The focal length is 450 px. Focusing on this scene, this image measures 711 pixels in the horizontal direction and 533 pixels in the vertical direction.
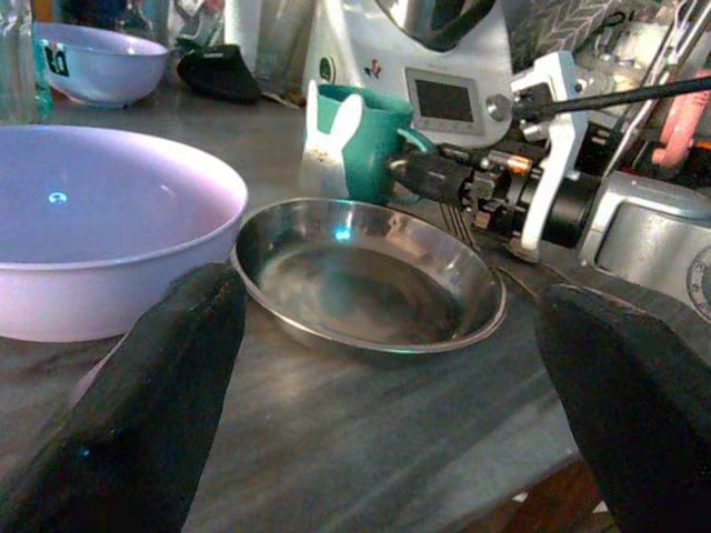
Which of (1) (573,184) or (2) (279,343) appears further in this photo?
(1) (573,184)

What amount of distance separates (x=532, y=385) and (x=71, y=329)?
0.686 ft

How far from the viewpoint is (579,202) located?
10.42 inches

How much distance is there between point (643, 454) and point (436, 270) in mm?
231

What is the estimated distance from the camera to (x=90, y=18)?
1.720 ft

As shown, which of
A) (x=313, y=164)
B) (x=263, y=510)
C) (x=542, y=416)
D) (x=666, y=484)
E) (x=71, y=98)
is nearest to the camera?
(x=666, y=484)

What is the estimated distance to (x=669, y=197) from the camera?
0.782 feet

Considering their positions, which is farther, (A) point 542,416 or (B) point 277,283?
(B) point 277,283

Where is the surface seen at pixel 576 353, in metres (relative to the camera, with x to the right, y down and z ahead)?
(0.040, 0.016, 0.085)

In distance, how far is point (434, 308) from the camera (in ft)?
0.885

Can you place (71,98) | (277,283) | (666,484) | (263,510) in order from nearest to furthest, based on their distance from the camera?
(666,484)
(263,510)
(277,283)
(71,98)

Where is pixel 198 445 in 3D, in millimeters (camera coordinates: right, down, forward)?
(-27, 30, 74)

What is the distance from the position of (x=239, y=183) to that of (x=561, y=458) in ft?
0.662

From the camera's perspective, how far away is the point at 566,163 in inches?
10.40

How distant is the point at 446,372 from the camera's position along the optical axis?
227mm

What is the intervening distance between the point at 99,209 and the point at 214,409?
0.643 ft

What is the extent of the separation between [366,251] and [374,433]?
0.139 meters

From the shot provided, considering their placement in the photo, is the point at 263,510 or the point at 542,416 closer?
the point at 263,510

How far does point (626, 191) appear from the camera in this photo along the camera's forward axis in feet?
0.809

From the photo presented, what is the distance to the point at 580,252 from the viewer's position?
0.271m

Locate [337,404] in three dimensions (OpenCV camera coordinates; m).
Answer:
(-0.010, 0.060, 0.195)

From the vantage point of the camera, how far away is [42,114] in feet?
1.126

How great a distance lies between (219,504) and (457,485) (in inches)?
3.48
